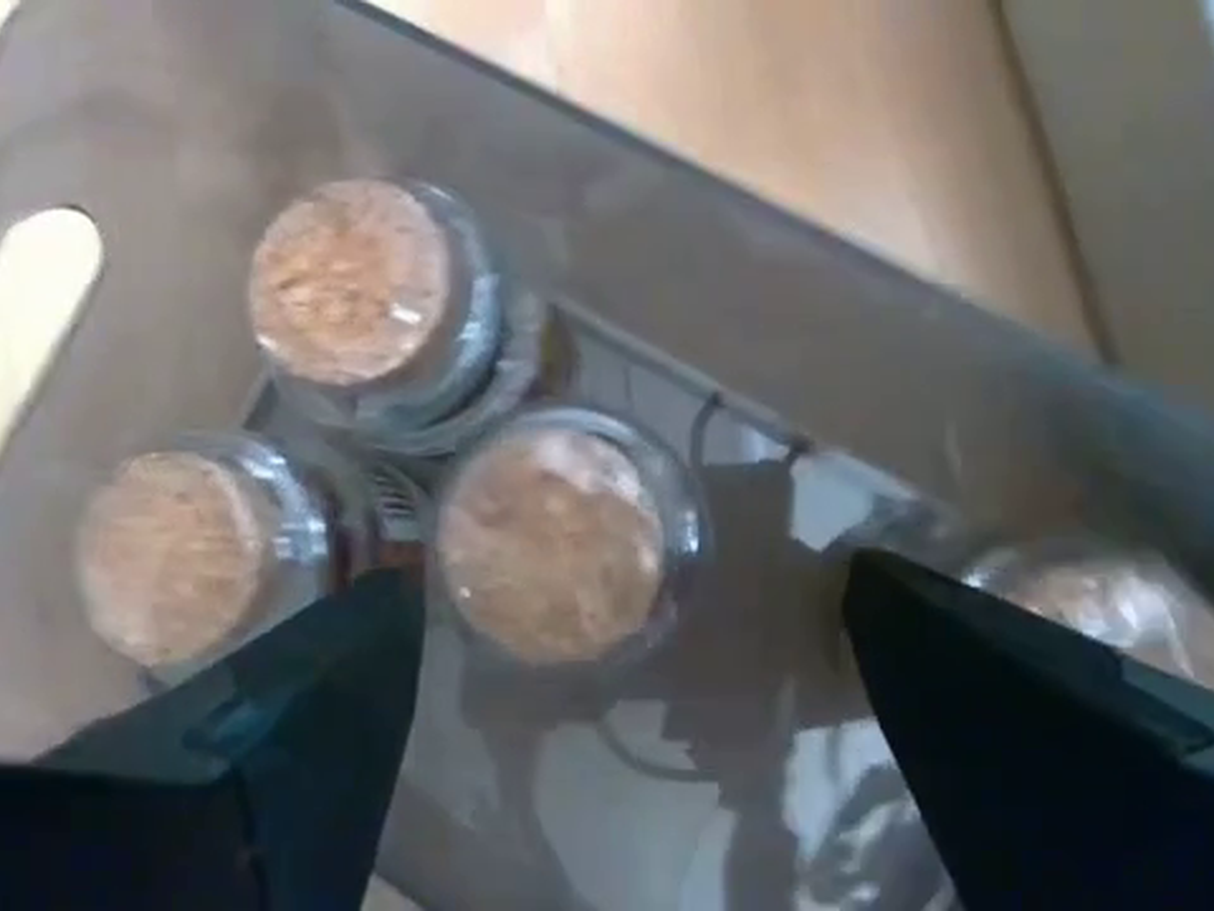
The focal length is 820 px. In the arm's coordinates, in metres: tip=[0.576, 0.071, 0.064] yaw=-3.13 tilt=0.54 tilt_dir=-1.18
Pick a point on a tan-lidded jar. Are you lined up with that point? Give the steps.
Tan-lidded jar: at (570, 530)
Going straight down, the gripper lands at: (632, 595)
Error right in the image ≈ -0.007 m
Error up in the image ≈ 0.008 m
Image right, in the arm's axes = (cos(yaw), sin(yaw)) = (cos(-3.13), sin(-3.13)) = (-1.000, -0.012)
Image up, in the arm's axes = (-sin(yaw), cos(yaw)) = (0.012, -1.000)
Move = error right * image right + error up * image up = -0.007 * (-1.000, -0.012) + 0.008 * (0.012, -1.000) = (0.007, -0.008) m
New position = tip + move = (0.576, 0.071) + (0.007, -0.008) = (0.583, 0.063) m
Distance to move = sqrt(0.007^2 + (-0.008)^2) = 0.011 m
Lined up (within 0.02 m)? 0.011 < 0.02, so yes
